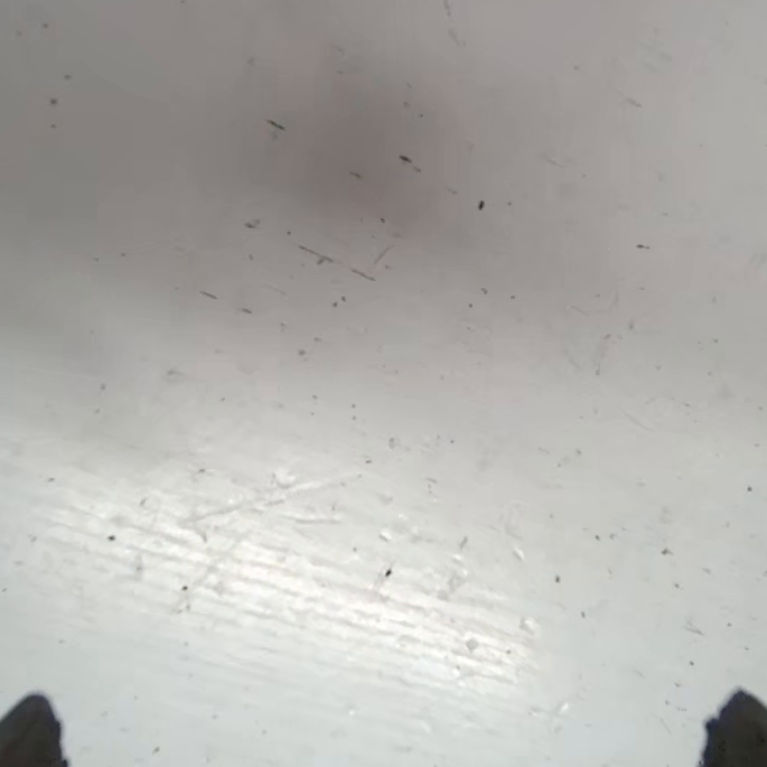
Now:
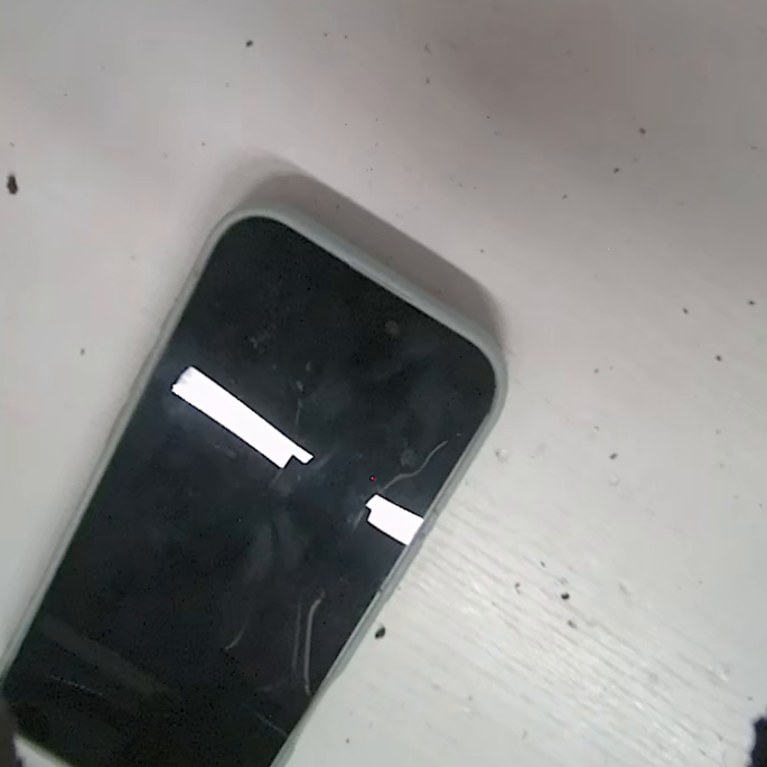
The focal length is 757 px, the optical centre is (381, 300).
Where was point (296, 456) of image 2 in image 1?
out of view
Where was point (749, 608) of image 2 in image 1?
[13, 368]
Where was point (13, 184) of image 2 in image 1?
out of view
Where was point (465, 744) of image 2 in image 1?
out of view
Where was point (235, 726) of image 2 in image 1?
out of view
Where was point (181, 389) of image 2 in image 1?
out of view
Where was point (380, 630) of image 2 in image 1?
out of view
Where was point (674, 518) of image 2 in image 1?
out of view
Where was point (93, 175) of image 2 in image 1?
out of view
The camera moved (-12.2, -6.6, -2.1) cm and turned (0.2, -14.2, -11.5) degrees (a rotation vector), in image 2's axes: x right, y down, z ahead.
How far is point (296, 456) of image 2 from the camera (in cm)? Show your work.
In image 1: out of view, so can't triangulate
Depth ≈ 17.5 cm
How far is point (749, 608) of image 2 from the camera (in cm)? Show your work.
In image 1: (13, 368)
Lens distortion: small, but non-square pixels can throw off triangulation
Depth ≈ 18.0 cm
